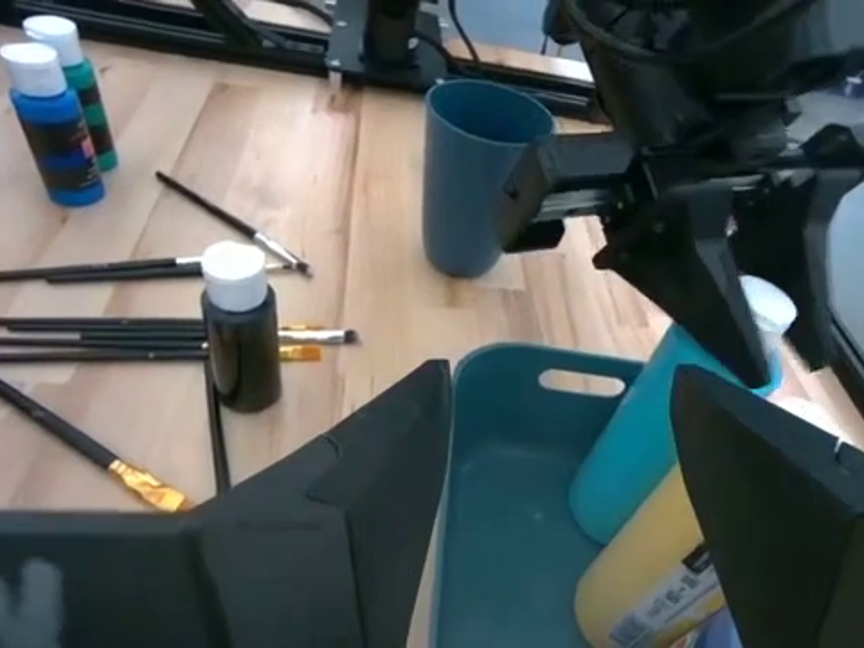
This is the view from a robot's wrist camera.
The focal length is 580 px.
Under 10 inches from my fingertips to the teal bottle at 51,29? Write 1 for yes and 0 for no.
0
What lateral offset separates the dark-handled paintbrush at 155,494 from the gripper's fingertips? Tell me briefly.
It comes to 7.3 inches left.
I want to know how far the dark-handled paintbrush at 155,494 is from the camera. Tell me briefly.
About 11.0 inches.
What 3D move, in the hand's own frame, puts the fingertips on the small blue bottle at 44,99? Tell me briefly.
11.9 inches left, 2.4 inches up and 11.1 inches forward.
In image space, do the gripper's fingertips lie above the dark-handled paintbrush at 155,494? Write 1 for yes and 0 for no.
1.
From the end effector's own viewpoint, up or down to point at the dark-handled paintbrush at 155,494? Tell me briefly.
It's down.
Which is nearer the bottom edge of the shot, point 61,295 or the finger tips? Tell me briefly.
The finger tips are nearer the bottom of the shot than point 61,295.
